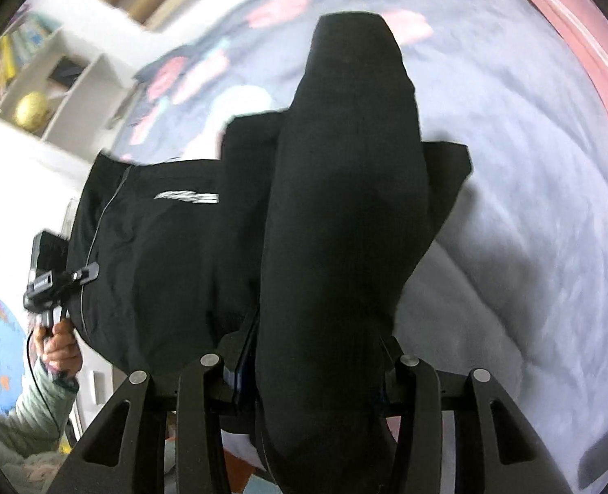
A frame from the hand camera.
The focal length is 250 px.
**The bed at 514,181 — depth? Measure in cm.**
16.8 centimetres.

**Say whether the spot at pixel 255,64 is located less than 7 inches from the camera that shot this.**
No.

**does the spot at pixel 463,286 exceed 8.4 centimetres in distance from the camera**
Yes.

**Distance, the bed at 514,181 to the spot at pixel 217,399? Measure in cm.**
27.0 centimetres.

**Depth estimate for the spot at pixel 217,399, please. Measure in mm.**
63 millimetres.

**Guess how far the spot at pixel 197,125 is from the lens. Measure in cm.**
49.4 centimetres.

